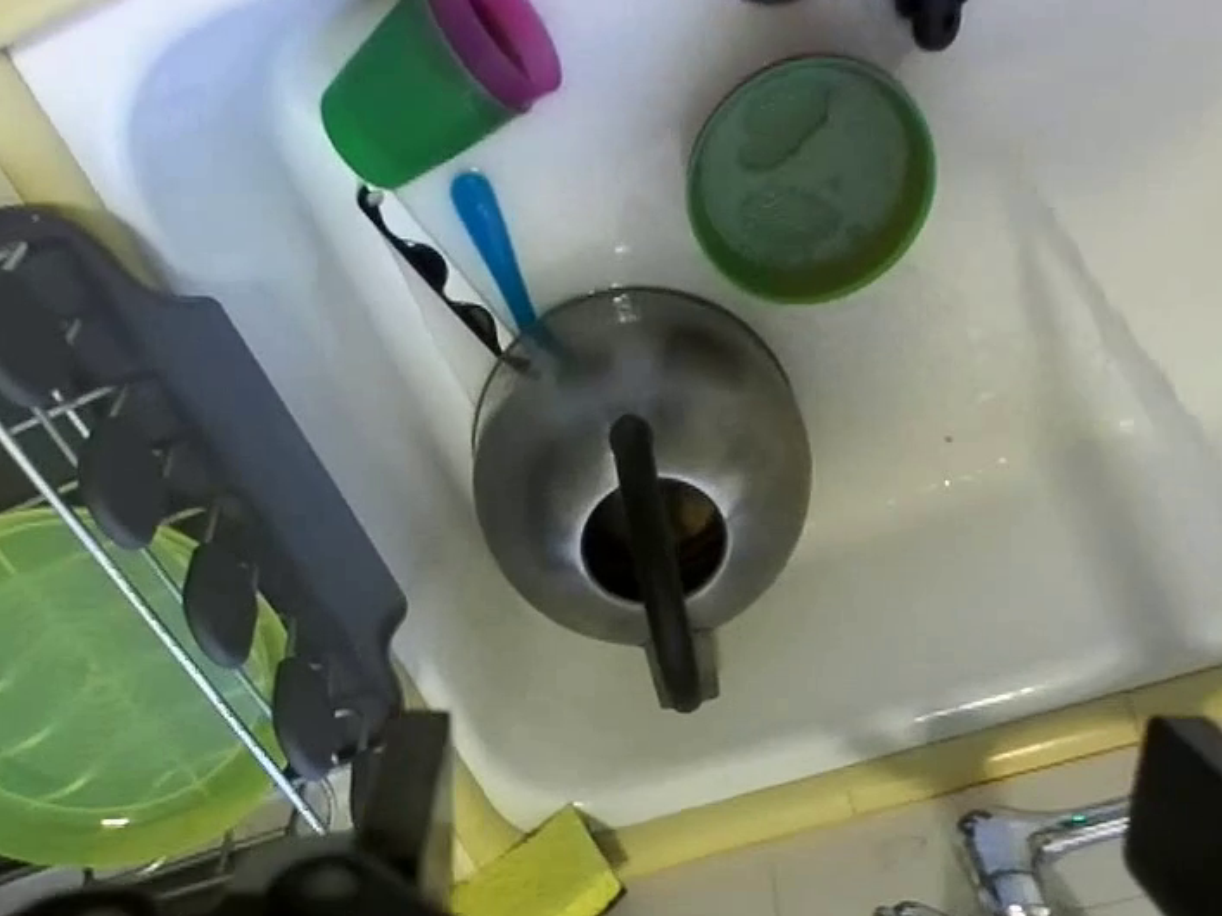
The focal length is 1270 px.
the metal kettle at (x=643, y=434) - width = 7.5 in.
